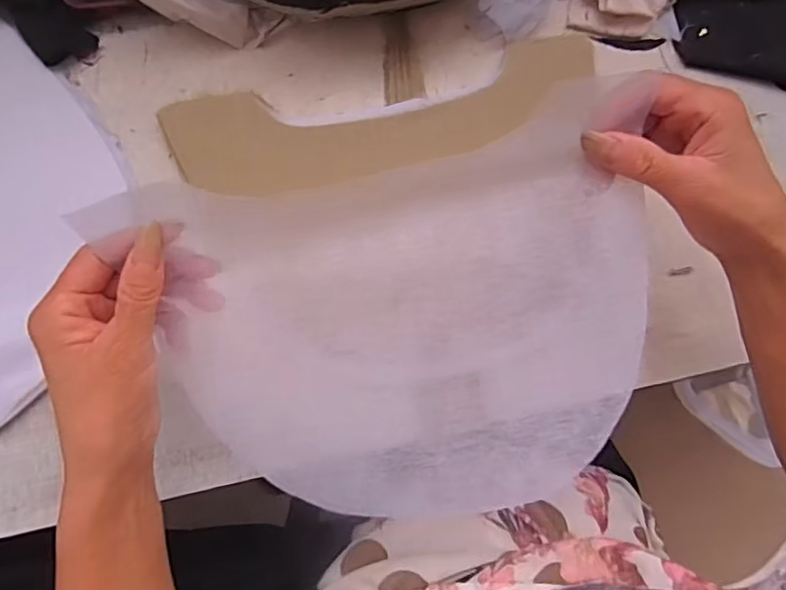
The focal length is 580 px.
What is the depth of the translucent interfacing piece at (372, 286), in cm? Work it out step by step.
Opposite edges: (66, 217), (655, 78)
Actual size ≈ 31.3 cm
Size in pixels = √((655 − 66)² + (217 − 78)²) = 605 px
Distance from the camera = focal length × actual size ÷ size in pixels = 580 × 31.3 ÷ 605 = 30.0 cm
